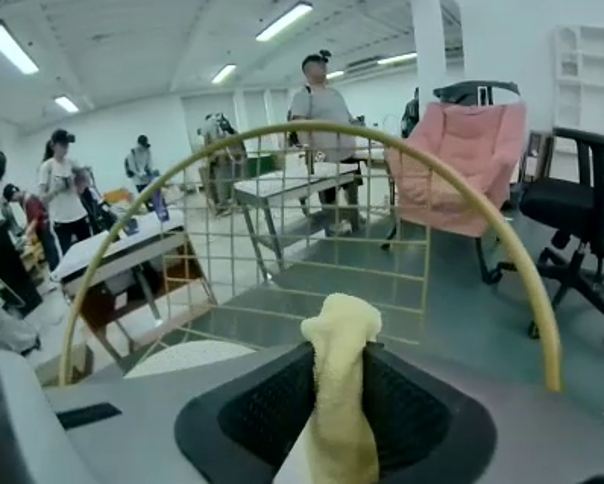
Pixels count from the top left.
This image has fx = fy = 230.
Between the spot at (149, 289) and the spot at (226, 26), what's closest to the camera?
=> The spot at (149, 289) is closest.
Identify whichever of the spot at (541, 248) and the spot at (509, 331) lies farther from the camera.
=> The spot at (541, 248) is the farther one.
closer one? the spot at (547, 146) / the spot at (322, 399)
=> The spot at (322, 399) is in front.
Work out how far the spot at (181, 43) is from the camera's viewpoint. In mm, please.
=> 2763mm from the camera.
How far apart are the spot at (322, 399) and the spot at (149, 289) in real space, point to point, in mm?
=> Looks like 1263mm.
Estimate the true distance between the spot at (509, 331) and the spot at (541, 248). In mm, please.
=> Around 802mm.
